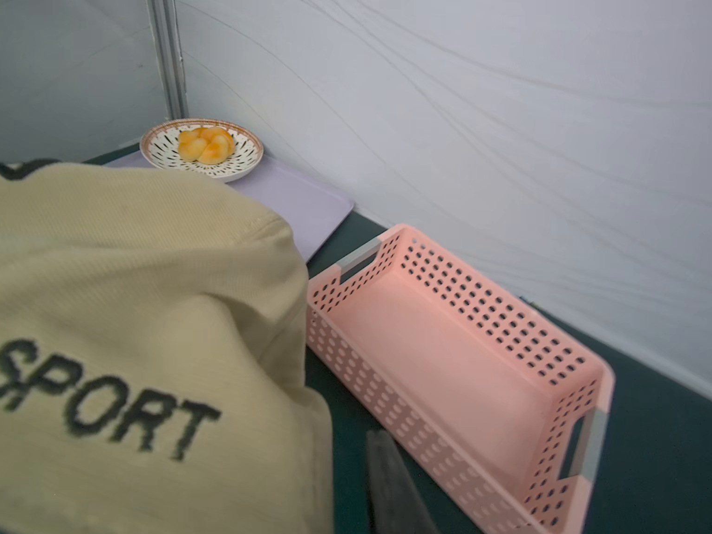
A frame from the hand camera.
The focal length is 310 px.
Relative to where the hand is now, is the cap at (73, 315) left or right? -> left
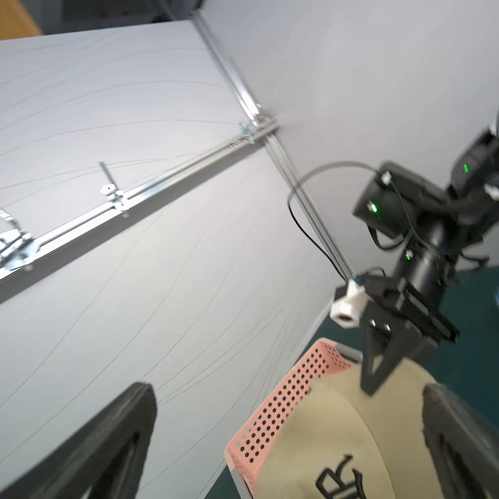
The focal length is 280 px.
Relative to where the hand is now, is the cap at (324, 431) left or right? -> right
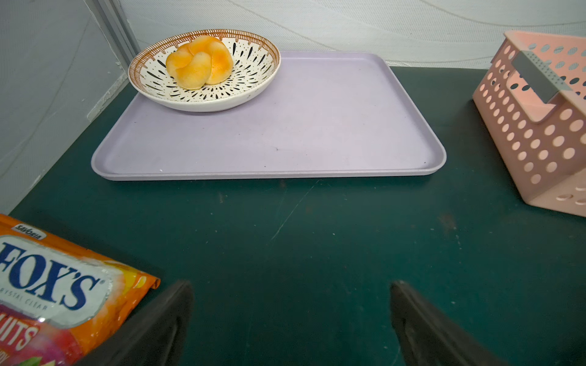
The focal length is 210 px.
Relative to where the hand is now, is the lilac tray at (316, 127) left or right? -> right
